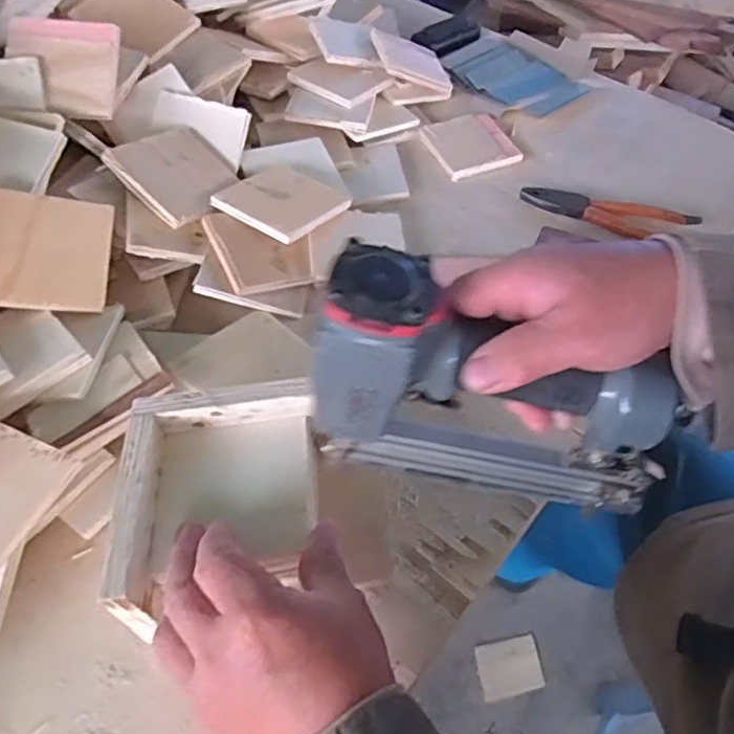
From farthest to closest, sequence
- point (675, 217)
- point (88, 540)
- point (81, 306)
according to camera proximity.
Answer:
1. point (675, 217)
2. point (81, 306)
3. point (88, 540)

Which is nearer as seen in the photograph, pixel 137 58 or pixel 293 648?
pixel 293 648

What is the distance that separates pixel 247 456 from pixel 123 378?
14.1cm

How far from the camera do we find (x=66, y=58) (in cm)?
62.3

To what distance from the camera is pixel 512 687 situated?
3.279 ft

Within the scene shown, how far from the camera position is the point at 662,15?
3.012 ft

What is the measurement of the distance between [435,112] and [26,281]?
49.4 centimetres

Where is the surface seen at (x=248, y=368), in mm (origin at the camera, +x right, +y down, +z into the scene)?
(-92, -3, 552)

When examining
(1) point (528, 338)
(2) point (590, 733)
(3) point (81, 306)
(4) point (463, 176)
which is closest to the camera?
(1) point (528, 338)

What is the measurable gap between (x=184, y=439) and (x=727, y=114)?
1.398 metres

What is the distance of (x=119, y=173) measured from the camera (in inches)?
23.78

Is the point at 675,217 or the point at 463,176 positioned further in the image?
the point at 463,176

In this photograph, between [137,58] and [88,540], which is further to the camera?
[137,58]

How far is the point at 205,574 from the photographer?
0.371 metres

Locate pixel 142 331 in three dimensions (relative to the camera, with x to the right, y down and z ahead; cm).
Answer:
(-18.9, -3.6, 59.6)

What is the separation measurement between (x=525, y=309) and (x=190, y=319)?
0.372 m

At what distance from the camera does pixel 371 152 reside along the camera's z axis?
2.401 ft

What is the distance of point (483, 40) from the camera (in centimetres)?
86.0

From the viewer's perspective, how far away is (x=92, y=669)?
460 mm

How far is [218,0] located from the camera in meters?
0.760

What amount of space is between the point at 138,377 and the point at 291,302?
139 millimetres

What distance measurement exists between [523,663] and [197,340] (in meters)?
0.752

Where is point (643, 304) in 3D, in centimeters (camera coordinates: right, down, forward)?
(13.6, -3.1, 29.4)
